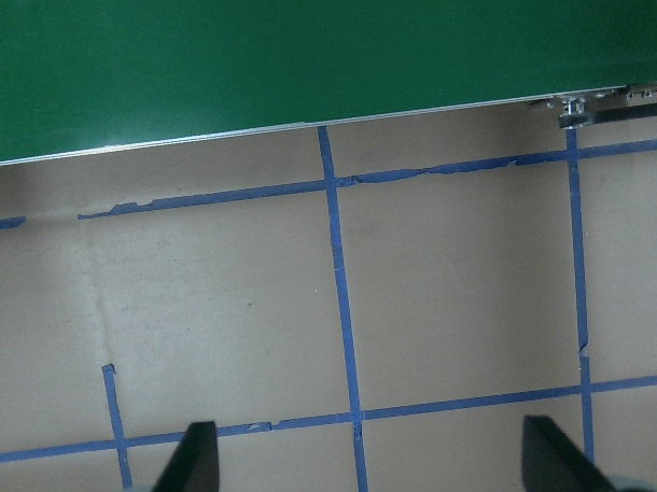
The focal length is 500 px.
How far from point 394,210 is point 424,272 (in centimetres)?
7.0

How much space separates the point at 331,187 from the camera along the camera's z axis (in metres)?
0.492

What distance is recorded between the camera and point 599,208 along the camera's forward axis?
49.6cm

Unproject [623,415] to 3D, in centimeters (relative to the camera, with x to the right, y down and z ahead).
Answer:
(31.2, 17.9, 52.2)

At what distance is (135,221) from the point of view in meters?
0.494

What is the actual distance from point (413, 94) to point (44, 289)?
1.322 ft

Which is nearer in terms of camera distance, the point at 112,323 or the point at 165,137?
the point at 165,137

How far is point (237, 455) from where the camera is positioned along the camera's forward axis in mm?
523

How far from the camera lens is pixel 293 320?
507mm

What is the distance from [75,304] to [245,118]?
26.4cm

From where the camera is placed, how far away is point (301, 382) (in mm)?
515

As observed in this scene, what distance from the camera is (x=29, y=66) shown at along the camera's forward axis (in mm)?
404

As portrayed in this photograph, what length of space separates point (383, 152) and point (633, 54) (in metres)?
0.225

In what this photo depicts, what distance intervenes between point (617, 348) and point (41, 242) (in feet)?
1.954

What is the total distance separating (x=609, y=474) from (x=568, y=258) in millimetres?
242

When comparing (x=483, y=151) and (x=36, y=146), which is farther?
(x=483, y=151)

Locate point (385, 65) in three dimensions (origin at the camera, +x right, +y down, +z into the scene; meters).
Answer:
(0.046, -0.148, 0.408)

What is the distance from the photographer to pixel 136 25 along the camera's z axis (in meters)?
0.402

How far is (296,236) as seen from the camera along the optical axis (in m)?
0.497

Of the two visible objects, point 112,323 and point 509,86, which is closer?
point 509,86

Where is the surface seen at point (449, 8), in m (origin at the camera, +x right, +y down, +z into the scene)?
(0.099, -0.194, 0.406)
